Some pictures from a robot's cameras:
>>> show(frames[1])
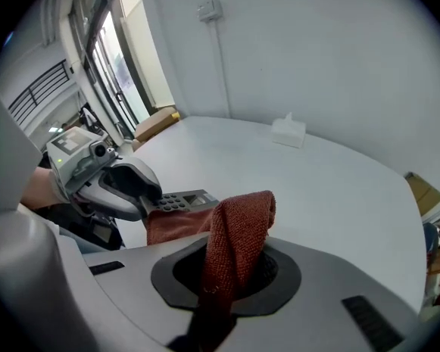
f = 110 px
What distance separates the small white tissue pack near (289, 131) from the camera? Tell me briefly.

It's about 28.4cm away.

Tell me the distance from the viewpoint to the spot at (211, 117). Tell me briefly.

I'd estimate 64.4cm.

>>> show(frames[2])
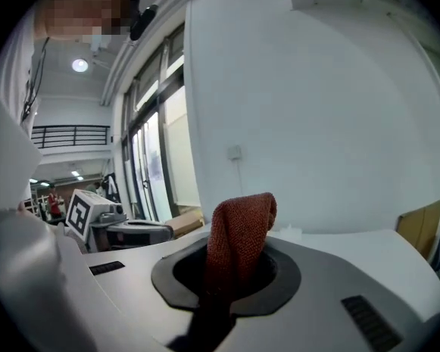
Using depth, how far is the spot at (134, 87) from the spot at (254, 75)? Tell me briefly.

The distance is about 408.5cm.

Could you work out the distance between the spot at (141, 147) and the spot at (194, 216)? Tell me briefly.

Just about 229.6cm.

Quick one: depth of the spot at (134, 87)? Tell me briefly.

The spot at (134, 87) sits about 259.6cm away.

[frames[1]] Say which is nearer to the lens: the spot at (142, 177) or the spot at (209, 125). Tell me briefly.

The spot at (142, 177) is the nearer one.

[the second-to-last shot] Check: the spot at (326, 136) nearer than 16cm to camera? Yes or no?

no

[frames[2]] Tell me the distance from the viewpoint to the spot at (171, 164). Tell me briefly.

Roughly 176.3cm from the viewpoint.

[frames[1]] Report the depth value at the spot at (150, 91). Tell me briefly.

That's 117.2cm.

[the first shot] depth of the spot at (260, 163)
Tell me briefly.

29.3cm.

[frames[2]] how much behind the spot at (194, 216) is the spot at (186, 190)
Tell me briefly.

The spot at (186, 190) is farther by 69.2cm.

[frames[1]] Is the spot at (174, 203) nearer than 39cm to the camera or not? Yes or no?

yes

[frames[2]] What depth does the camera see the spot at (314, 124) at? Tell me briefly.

Depth: 47.4cm.

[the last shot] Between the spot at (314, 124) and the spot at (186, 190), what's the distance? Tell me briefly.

About 158.9cm apart.

